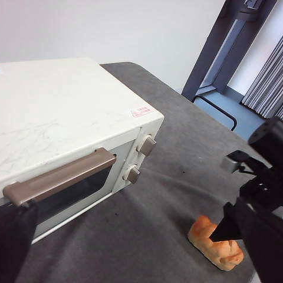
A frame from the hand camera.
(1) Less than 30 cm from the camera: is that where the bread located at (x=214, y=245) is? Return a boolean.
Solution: False
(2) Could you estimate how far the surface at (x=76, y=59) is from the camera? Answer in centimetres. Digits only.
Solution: 50.7
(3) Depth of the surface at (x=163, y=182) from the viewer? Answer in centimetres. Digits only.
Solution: 64.1
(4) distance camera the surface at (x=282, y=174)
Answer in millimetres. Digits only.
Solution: 396
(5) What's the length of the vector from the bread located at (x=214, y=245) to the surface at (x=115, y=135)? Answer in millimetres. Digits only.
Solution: 291
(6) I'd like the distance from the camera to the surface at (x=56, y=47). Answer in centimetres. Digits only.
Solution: 84.3
